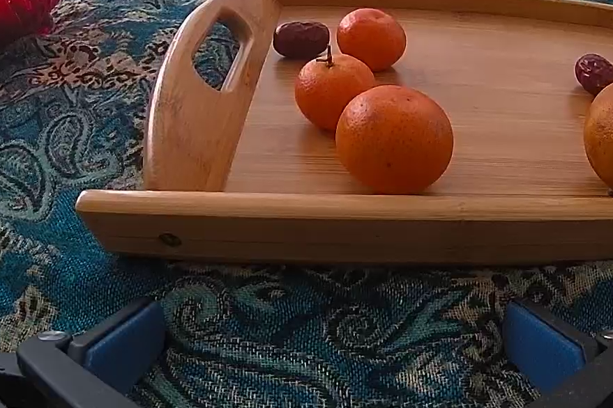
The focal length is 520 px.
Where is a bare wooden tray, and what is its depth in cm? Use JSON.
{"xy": [240, 178], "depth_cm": 19.6}
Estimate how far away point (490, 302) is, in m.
0.153
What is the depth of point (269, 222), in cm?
15.5
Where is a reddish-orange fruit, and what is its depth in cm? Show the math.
Pixel: (392, 134)
Endpoints: (336, 139), (453, 139)
Size in the image = 453 − 336 = 117 px
Real size ≈ 4.0 cm
Depth = focal length × real size / size in the image = 520 × 4.0 / 117 = 17.8 cm
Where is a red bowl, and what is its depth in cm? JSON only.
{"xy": [12, 5], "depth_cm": 30.3}
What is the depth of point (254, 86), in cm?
25.6
